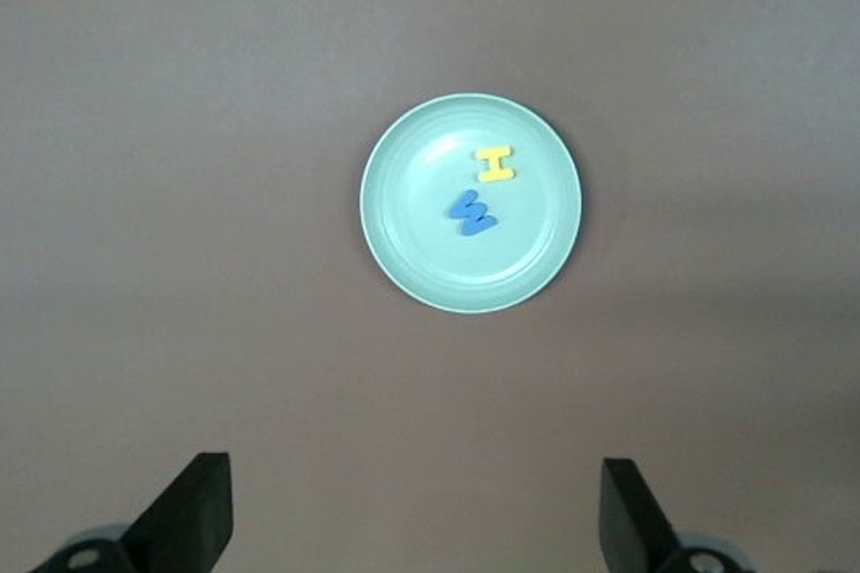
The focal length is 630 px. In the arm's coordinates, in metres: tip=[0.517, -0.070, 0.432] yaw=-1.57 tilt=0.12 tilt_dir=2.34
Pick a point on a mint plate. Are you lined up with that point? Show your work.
Mint plate: pixel (404, 248)
Where the gripper would land: (485, 240)
Error right in the image ≈ -0.077 m
Error up in the image ≈ -0.007 m
Image right, in the arm's axes = (cos(yaw), sin(yaw)) = (cos(-1.57), sin(-1.57)) = (0.001, -1.000)
Image up, in the arm's axes = (-sin(yaw), cos(yaw)) = (1.000, 0.001)
Move = error right × image right + error up × image up = -0.077 × (0.001, -1.000) + (-0.007) × (1.000, 0.001) = (-0.007, 0.077) m
Target = tip + move = (0.517, -0.070) + (-0.007, 0.077) = (0.510, 0.007) m
Distance to move = √((-0.007)² + 0.077²) = 0.077 m
Lined up (within 0.02 m)? 0.077 ≥ 0.02, so no
